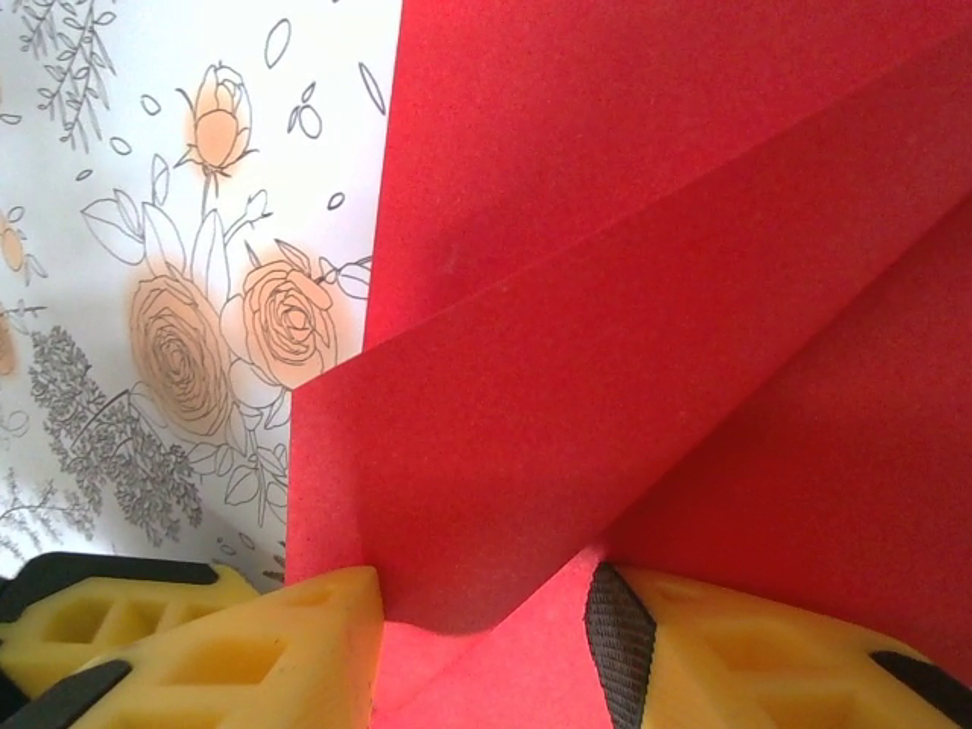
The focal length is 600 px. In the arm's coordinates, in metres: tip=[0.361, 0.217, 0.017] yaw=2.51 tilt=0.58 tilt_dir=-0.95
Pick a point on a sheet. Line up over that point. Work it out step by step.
Sheet: pixel (684, 228)
Where the gripper would land: (497, 589)
Error right in the picture: about 0.026 m
Error up in the picture: about 0.056 m
Picture right, in the arm's axes = (cos(yaw), sin(yaw)) = (cos(2.51), sin(2.51)) = (-0.807, 0.590)
Picture up, in the arm's axes = (-sin(yaw), cos(yaw)) = (-0.590, -0.807)
Move = error right * picture right + error up * picture up = 0.026 * (-0.807, 0.590) + 0.056 * (-0.590, -0.807) = (-0.054, -0.030) m
New position = tip + move = (0.361, 0.217) + (-0.054, -0.030) = (0.307, 0.187) m
Length of the move = sqrt((-0.054)^2 + (-0.030)^2) = 0.062 m
Lined up to begin with (within 0.02 m)? 0.062 >= 0.02, so no
